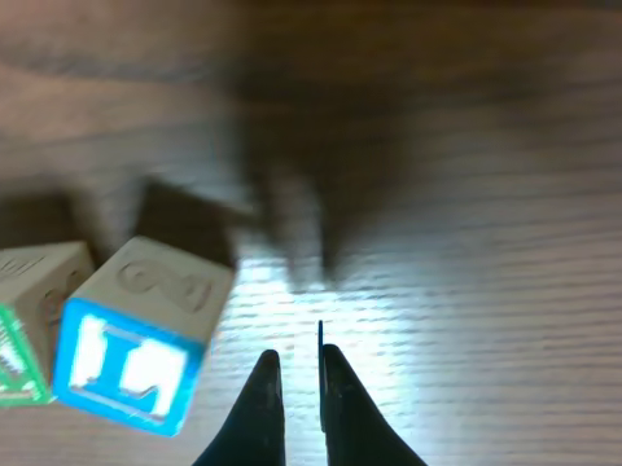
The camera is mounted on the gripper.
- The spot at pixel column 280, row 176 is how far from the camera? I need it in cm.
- Approx. 10.0 centimetres.
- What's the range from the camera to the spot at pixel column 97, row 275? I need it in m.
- Approx. 0.093 metres.
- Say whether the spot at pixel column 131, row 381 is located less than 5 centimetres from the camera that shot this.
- No.
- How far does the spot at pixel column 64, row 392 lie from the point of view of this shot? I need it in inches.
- Approx. 3.6 inches.
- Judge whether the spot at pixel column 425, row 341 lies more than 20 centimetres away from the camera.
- No.
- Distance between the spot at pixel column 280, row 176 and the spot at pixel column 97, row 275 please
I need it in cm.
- Approx. 4.8 centimetres.
